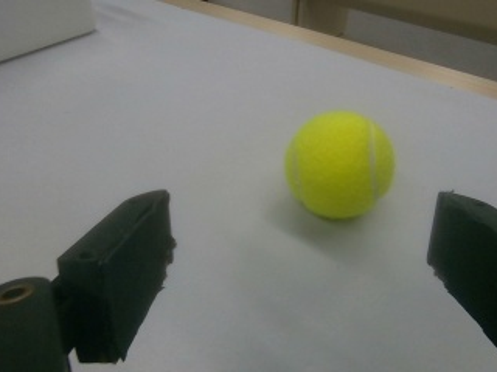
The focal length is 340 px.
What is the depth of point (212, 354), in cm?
17.1
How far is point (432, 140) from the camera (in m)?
0.300
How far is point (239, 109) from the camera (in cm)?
32.3
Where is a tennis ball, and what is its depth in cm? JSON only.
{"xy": [339, 152], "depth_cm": 18.8}
